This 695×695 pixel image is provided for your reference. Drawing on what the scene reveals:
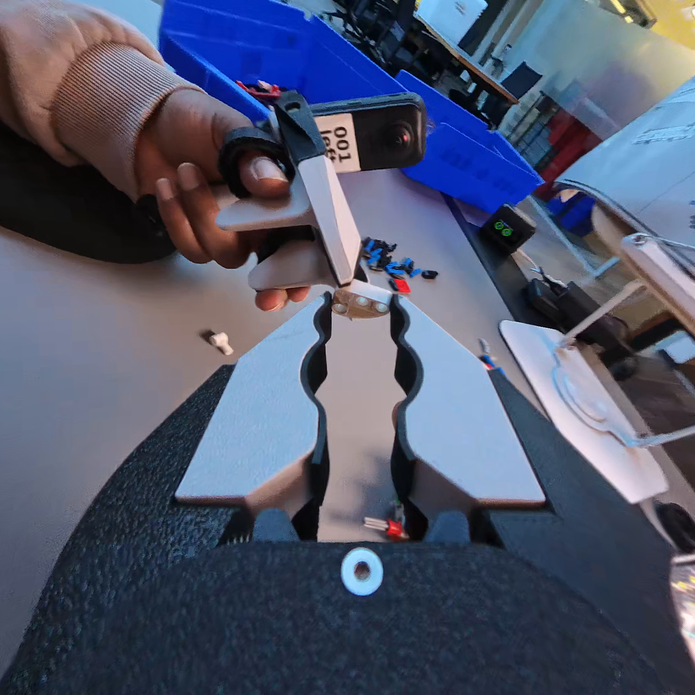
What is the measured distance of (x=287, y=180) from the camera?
16.1 centimetres

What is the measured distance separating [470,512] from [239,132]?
18.0 cm

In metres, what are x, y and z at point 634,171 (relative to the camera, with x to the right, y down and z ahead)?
(0.293, -0.181, 0.327)

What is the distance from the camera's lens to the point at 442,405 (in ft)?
0.27

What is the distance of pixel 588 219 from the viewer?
4179 millimetres

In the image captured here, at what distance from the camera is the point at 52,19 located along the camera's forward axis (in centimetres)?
19.6

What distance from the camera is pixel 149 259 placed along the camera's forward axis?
0.802 feet

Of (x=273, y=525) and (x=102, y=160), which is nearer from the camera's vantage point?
(x=273, y=525)

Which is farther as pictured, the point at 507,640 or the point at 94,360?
the point at 94,360

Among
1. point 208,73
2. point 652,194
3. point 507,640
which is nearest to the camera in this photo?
point 507,640

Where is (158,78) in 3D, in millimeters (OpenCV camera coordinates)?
(-113, -164, 205)

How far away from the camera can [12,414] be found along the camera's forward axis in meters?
0.17

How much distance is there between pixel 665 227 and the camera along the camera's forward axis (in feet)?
0.96

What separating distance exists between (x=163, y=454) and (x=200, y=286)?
0.20 meters

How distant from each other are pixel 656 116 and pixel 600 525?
1.646 feet

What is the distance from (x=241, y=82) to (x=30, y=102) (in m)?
0.35

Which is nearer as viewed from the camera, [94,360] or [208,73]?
[94,360]

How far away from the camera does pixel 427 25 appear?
2.90 meters

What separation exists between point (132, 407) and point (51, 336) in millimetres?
58

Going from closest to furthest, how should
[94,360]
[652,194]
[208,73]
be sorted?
[94,360] → [652,194] → [208,73]

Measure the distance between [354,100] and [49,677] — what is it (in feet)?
0.92

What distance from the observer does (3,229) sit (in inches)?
8.32

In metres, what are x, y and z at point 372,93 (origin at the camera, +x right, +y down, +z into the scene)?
(0.043, -0.419, 0.541)
